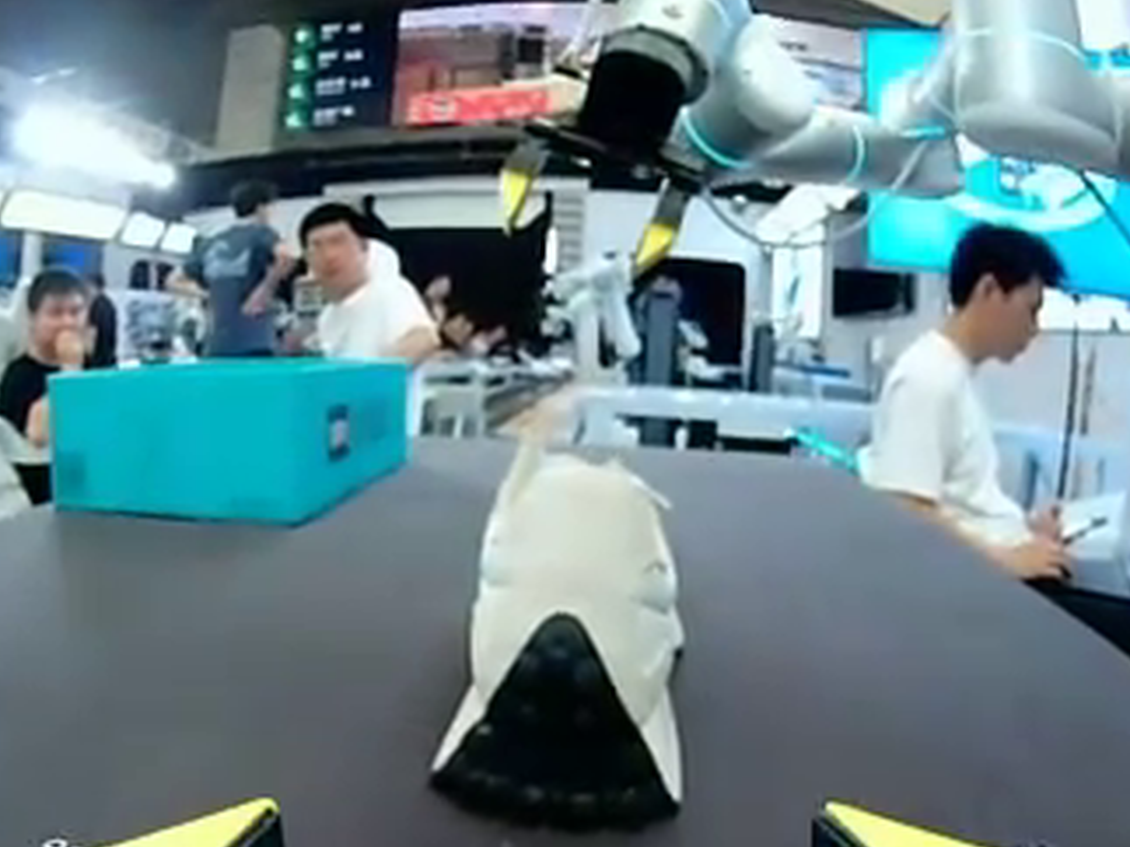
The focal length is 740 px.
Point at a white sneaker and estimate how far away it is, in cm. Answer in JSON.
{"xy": [565, 628], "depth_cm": 23.1}
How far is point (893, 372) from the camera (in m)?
1.287
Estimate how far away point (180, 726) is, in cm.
29.1
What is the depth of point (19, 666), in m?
0.319
